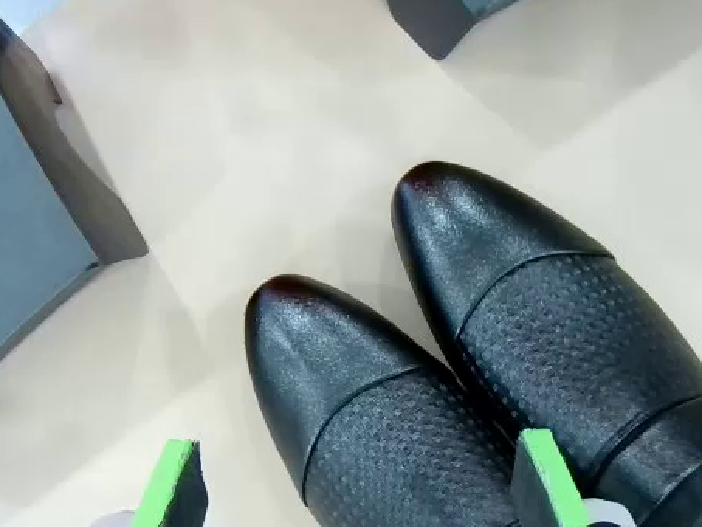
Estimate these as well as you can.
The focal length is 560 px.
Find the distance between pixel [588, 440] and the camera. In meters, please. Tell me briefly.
In this image, the depth of pixel [588, 440] is roughly 0.167 m.
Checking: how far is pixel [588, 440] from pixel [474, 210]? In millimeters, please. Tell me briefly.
The distance separating pixel [588, 440] and pixel [474, 210] is roughly 98 mm.
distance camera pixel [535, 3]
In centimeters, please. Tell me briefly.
The camera is separated from pixel [535, 3] by 27.4 cm.
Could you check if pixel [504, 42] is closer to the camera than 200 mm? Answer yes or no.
no
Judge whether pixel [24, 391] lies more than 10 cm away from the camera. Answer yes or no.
yes
